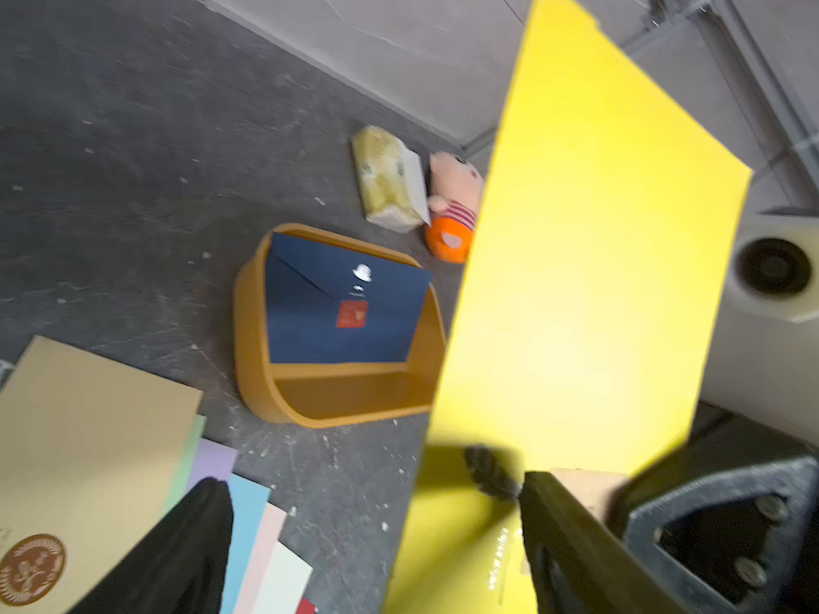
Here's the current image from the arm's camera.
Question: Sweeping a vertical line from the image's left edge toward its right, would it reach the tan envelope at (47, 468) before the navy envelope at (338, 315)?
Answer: yes

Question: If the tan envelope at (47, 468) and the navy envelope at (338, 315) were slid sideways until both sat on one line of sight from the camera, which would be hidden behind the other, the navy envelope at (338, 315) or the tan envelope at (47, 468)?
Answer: the navy envelope

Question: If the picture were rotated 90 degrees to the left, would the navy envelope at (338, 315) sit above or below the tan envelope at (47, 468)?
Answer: above

